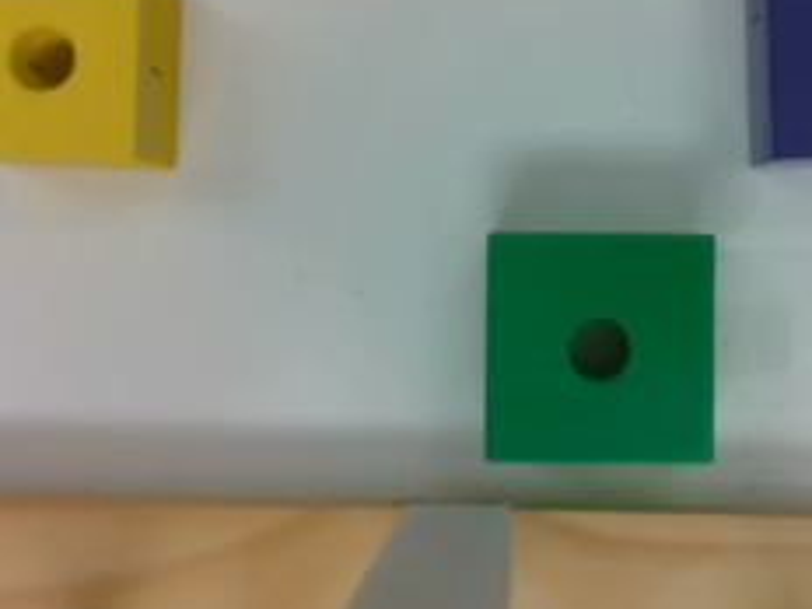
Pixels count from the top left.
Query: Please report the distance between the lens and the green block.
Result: It's roughly 274 millimeters from the lens.
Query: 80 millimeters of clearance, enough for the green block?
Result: yep
